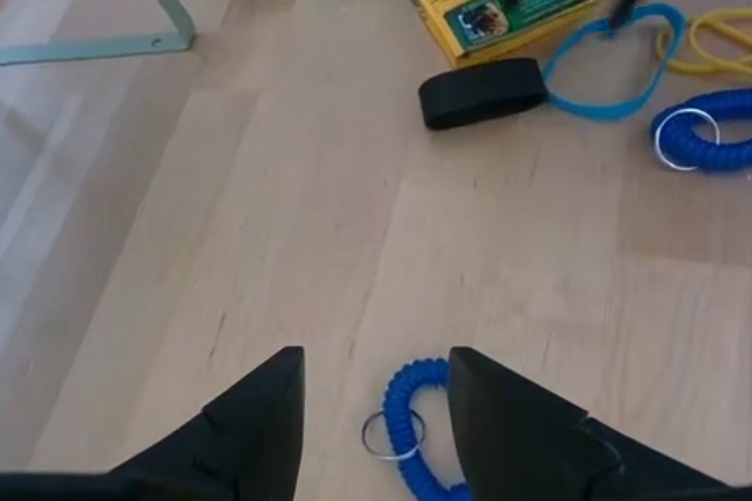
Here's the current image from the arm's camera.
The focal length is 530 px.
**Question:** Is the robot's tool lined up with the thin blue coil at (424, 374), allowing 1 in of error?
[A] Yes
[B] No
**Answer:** [B]

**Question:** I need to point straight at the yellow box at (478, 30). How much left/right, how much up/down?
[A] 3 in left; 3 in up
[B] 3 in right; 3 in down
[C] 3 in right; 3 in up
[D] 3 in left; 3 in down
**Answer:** [C]

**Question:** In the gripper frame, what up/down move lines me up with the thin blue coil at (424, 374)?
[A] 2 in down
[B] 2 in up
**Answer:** [A]

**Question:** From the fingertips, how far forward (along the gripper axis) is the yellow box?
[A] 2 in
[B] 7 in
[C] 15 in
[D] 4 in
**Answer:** [B]

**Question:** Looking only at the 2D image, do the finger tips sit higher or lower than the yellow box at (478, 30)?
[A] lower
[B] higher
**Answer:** [A]

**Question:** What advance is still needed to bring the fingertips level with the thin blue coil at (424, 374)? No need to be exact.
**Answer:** 3 in.

